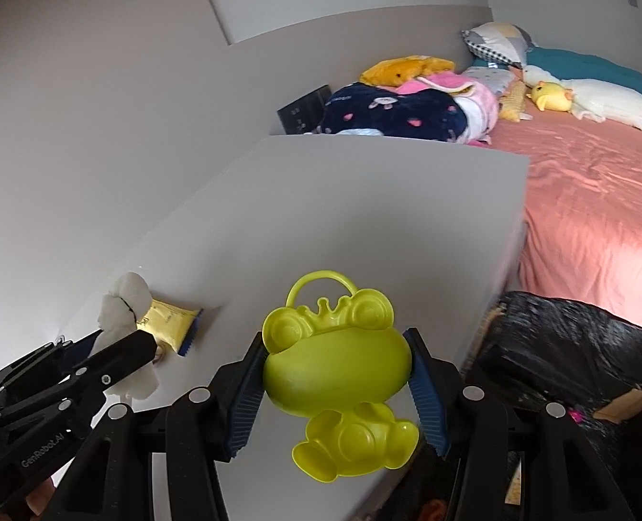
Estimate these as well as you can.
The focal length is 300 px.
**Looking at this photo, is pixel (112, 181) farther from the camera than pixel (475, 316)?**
yes

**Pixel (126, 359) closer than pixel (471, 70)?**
yes

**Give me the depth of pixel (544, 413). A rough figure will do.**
2 inches

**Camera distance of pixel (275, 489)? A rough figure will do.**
5 inches

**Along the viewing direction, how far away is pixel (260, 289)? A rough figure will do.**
10 inches

